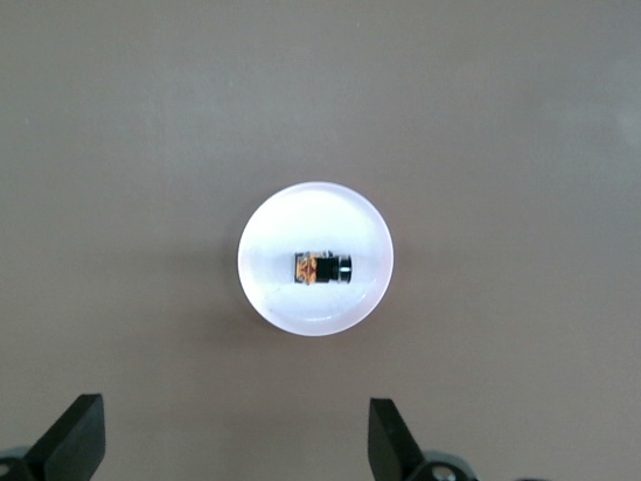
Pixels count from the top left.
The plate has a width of 18.7 centimeters.
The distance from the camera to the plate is 54.6 centimeters.
